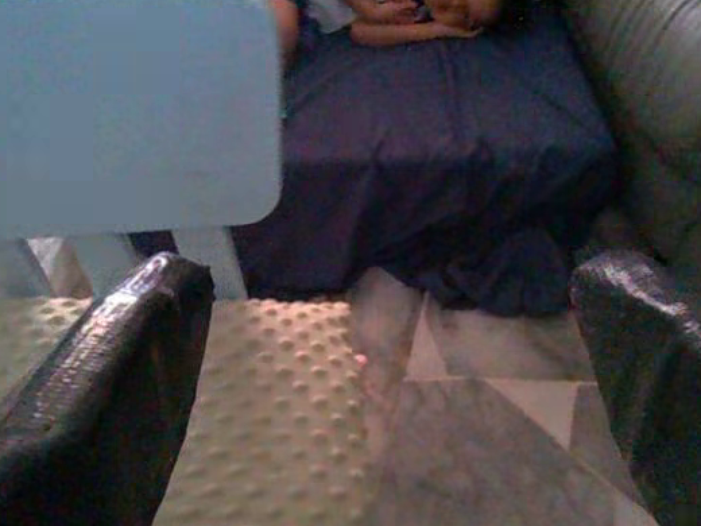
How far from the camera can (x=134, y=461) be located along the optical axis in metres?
0.071

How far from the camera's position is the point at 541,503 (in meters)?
0.761

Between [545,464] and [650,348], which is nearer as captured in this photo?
[650,348]

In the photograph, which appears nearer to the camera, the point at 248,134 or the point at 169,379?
the point at 169,379

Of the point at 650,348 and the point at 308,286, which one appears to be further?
the point at 308,286

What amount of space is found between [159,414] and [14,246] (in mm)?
465

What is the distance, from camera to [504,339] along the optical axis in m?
0.897

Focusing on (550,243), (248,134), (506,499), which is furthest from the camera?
(550,243)

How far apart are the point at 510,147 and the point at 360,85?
0.278 m

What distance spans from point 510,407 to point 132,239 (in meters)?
0.609

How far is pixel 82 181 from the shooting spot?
0.415m

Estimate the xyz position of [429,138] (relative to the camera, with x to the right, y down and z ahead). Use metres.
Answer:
(0.122, -0.193, 0.838)

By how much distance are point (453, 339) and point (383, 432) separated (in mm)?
191

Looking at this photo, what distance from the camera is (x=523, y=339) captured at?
2.938 ft

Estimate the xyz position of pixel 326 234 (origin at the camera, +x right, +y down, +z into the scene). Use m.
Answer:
(-0.038, -0.047, 0.897)

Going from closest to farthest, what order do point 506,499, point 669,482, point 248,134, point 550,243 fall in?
1. point 669,482
2. point 248,134
3. point 506,499
4. point 550,243

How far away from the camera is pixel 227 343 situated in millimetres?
449

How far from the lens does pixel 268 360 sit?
0.440 metres

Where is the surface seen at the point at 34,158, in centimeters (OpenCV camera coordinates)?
(-23.4, -7.7, 40.1)

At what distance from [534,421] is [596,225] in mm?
391

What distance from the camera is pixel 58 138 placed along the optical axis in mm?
391

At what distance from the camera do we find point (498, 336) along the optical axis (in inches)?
35.45

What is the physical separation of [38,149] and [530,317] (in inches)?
30.04
